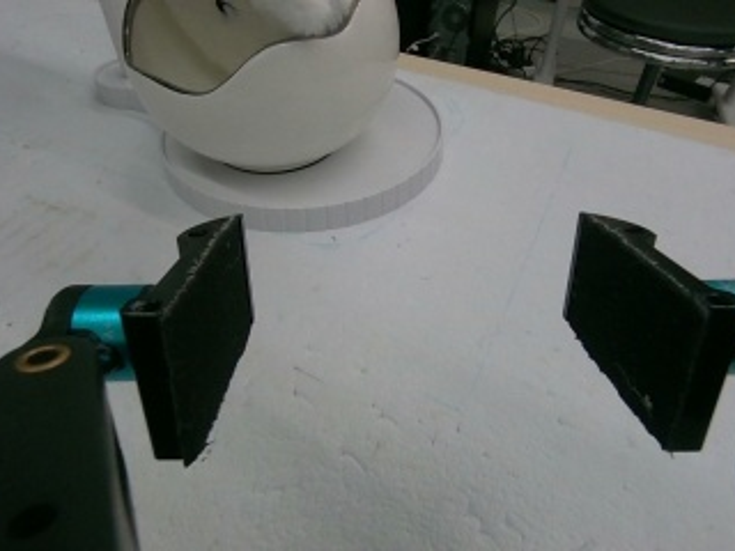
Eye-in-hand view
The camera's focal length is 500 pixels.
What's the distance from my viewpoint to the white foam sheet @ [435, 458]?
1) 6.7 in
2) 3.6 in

1)

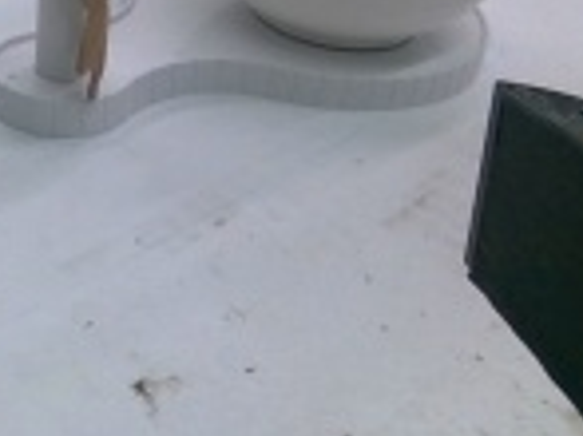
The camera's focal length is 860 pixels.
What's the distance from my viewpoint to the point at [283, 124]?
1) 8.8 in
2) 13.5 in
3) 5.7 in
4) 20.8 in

2)

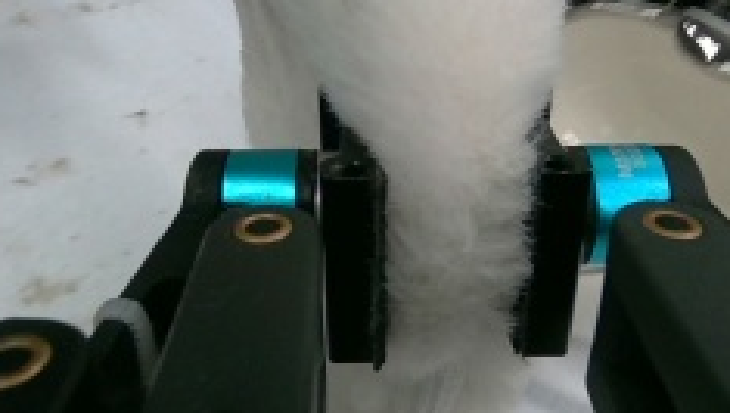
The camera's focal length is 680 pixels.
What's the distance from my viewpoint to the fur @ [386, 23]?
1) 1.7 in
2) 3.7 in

2)

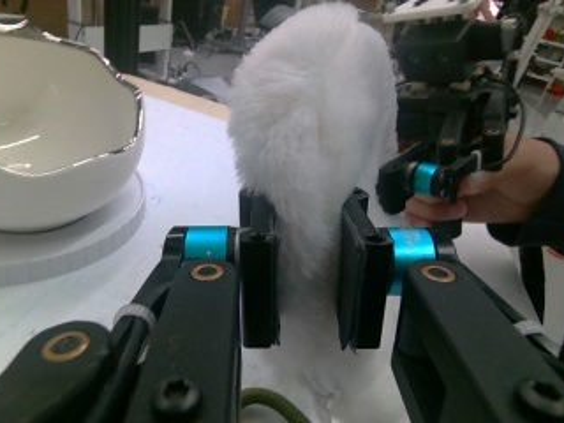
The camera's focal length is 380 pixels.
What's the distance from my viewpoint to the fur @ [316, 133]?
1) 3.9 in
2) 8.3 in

1)

